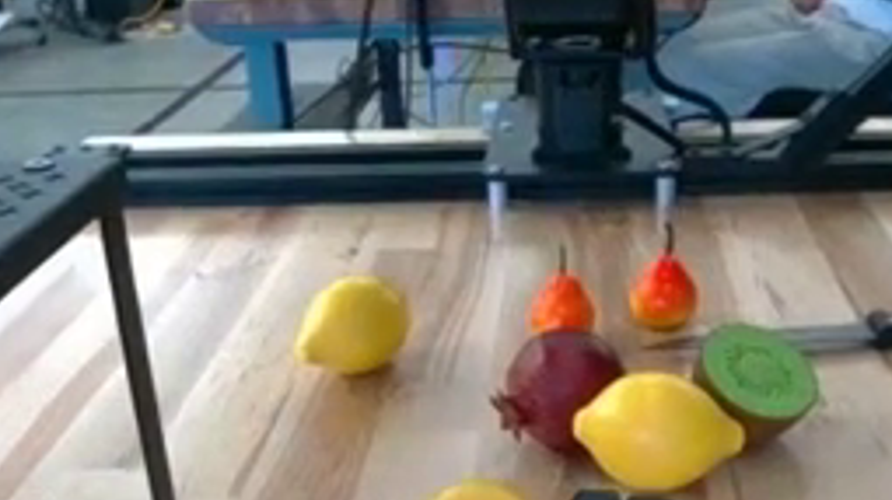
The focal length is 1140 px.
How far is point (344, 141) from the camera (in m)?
0.806
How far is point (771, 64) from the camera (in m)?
1.783
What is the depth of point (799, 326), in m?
0.558
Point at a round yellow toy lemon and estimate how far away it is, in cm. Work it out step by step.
Pixel: (652, 428)
Edge pixels: (611, 387), (702, 478)
Apparent size = √((702 - 611)² + (478 - 387)²) = 129 px
Physical size ≈ 4.7 cm
Depth = focal length · physical size / apparent size = 1140 · 4.7 / 129 = 41.5 cm
